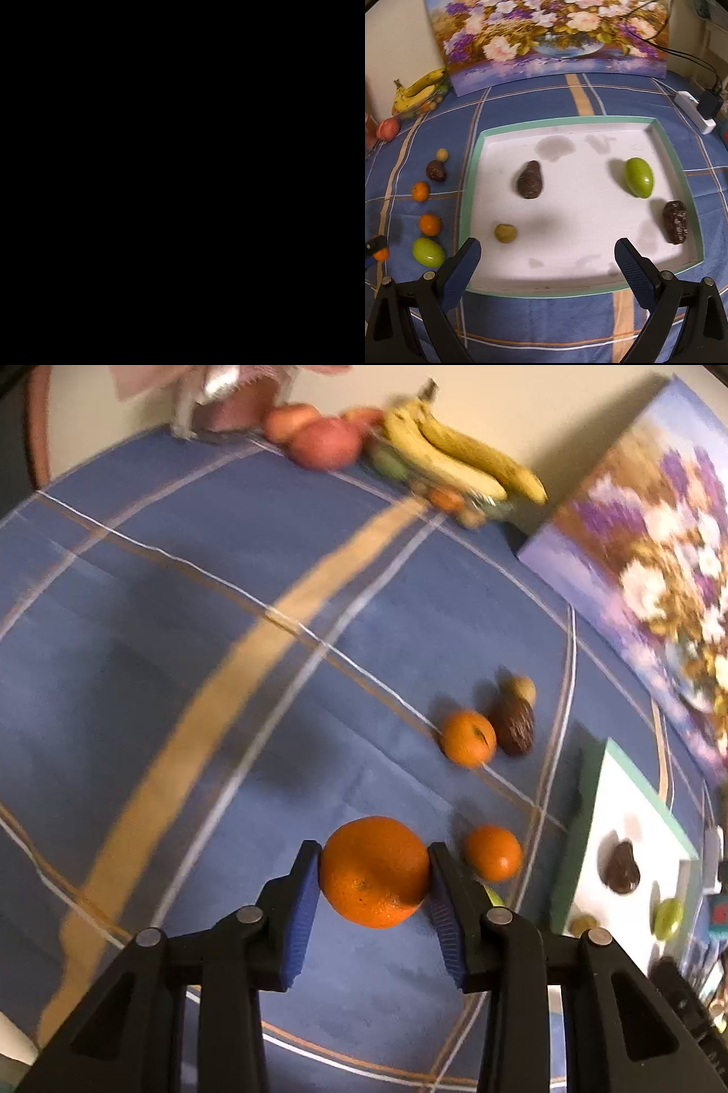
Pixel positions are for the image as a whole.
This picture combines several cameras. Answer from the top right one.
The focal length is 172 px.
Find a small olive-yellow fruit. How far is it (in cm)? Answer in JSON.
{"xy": [505, 233], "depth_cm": 18.3}
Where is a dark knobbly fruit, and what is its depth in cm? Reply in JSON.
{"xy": [674, 222], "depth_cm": 15.6}
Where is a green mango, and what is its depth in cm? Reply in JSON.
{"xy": [638, 177], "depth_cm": 18.1}
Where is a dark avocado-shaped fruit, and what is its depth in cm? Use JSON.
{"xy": [530, 180], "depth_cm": 19.5}
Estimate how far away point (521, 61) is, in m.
0.315
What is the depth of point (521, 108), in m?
0.296
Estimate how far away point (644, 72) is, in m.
0.317
